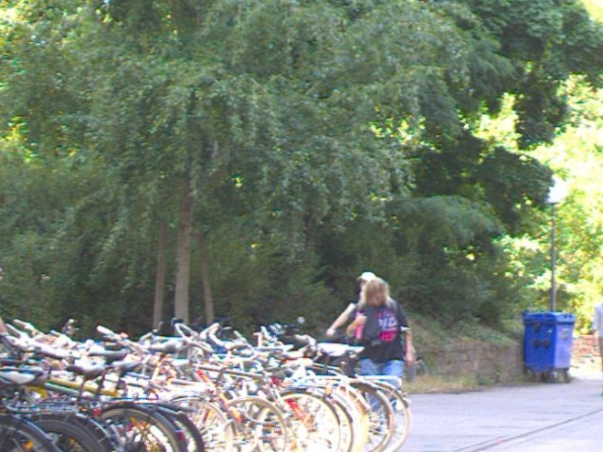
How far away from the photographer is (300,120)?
41898mm

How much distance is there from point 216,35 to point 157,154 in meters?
1.85

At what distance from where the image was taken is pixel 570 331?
60069 millimetres

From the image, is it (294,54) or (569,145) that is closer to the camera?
(294,54)

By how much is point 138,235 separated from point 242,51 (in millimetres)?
3308

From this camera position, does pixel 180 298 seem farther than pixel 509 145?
No

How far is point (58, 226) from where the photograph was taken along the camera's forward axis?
45.8 metres

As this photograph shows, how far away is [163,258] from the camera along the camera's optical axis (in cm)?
4656

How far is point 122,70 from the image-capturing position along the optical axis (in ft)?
145

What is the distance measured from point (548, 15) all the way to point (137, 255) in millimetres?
11509

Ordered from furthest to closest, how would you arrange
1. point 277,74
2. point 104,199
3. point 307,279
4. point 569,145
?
point 569,145, point 307,279, point 104,199, point 277,74

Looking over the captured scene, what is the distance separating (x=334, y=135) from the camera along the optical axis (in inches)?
1714

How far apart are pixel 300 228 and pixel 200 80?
106 inches

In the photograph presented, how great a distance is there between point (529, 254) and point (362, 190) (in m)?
14.5

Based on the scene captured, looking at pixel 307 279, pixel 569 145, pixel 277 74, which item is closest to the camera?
pixel 277 74

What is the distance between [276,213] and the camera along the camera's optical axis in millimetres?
43010

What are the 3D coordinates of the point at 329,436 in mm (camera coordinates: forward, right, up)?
(24721, 223, -1647)

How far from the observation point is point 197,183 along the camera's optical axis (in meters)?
43.7

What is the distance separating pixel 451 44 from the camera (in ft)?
150

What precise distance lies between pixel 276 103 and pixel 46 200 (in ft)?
19.0

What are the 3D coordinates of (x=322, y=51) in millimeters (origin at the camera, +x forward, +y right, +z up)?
(42688, 277, 2361)

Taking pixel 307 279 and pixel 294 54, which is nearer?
pixel 294 54

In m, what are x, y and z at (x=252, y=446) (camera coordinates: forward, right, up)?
(22.54, -0.35, -1.58)
